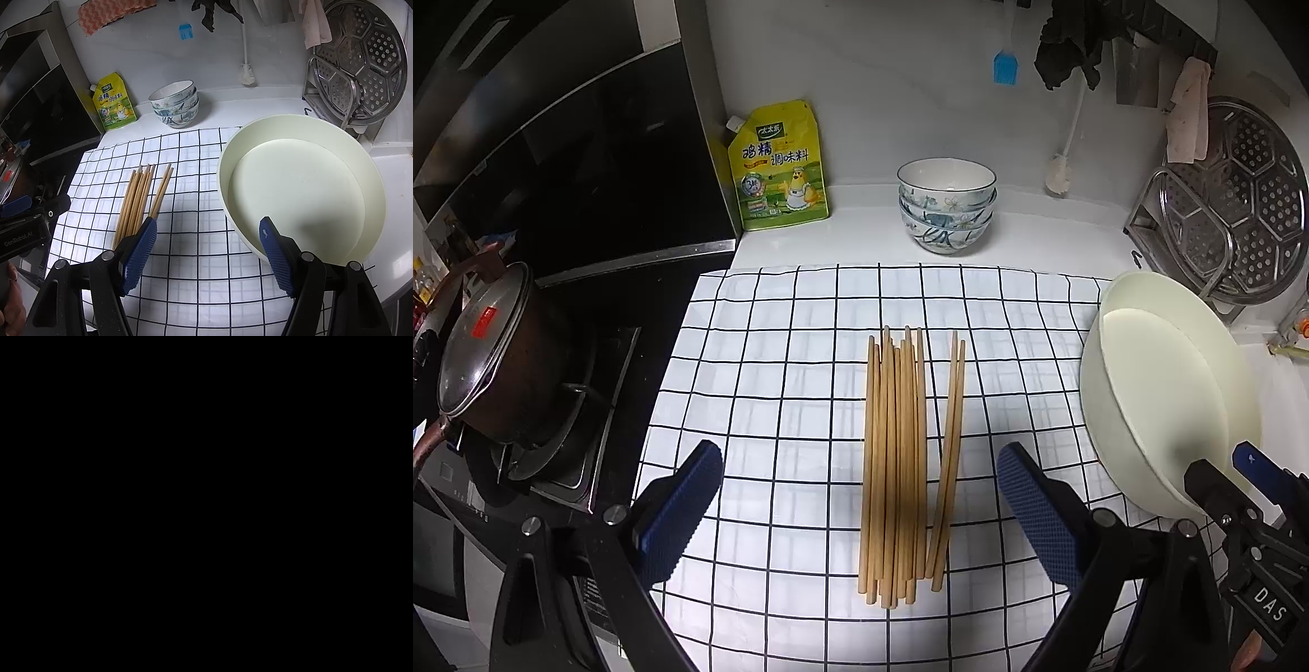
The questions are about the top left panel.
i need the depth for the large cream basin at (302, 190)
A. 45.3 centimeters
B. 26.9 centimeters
B

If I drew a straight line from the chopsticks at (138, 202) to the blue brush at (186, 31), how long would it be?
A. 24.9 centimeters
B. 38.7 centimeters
B

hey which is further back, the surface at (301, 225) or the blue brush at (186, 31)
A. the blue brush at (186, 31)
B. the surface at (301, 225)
A

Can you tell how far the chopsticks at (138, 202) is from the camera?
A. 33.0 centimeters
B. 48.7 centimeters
A

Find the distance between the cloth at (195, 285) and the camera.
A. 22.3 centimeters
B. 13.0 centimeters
A

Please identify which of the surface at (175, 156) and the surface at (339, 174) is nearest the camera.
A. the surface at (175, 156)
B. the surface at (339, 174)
B

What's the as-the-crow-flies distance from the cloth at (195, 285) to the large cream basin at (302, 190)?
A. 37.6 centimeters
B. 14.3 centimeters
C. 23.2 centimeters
C

